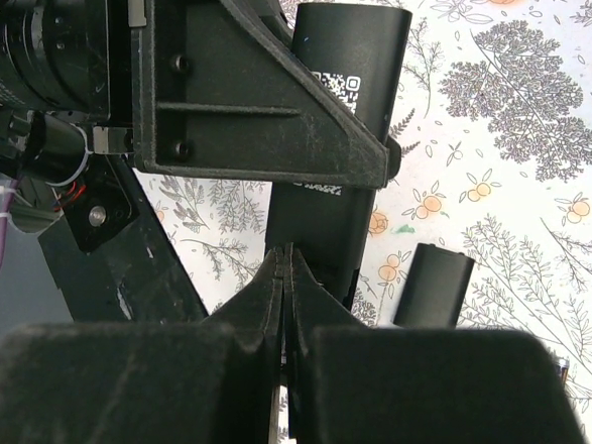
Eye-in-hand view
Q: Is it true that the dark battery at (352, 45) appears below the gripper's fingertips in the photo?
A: no
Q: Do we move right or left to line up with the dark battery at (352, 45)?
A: right
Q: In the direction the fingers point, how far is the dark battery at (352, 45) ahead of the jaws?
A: approximately 4.0 centimetres
